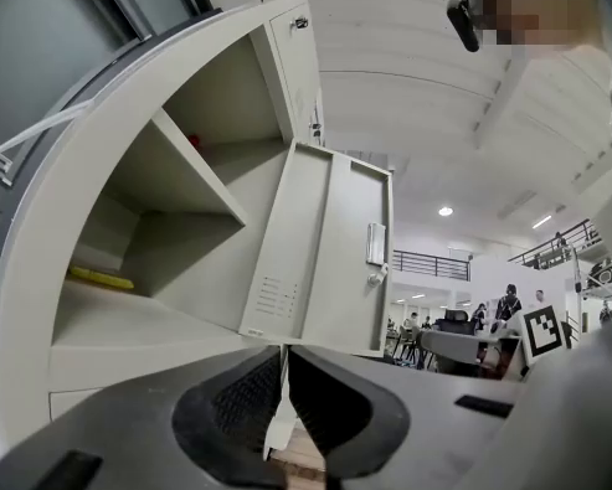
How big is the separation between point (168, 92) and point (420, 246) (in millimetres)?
7774

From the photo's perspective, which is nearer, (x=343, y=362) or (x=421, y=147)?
(x=343, y=362)

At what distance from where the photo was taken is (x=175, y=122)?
0.386 m

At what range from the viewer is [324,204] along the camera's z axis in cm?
38.6

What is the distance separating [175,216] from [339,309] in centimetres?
42.7

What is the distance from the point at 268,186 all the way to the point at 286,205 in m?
0.061

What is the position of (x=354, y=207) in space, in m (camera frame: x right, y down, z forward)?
(0.106, -0.081, 0.402)

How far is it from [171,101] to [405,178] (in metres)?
6.007

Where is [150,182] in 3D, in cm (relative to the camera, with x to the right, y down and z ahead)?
(-26.5, -11.1, 25.2)

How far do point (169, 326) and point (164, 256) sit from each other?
24.8cm

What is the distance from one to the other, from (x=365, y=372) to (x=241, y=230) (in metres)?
0.336

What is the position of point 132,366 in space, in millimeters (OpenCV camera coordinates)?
(-125, 90, 87)

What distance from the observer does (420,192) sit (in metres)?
5.438

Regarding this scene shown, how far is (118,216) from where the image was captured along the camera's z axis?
0.346m

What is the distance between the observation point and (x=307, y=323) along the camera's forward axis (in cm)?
30.6

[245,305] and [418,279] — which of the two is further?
[418,279]

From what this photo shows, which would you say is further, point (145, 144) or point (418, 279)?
point (418, 279)

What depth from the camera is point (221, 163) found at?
435 millimetres

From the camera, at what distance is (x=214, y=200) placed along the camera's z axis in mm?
282

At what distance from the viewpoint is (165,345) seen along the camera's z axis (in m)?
0.123

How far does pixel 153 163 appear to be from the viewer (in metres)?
0.194

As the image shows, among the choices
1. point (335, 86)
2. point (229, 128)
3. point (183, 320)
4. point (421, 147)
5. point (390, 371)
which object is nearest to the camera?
point (390, 371)

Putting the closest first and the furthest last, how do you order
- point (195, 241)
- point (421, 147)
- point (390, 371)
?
point (390, 371) < point (195, 241) < point (421, 147)
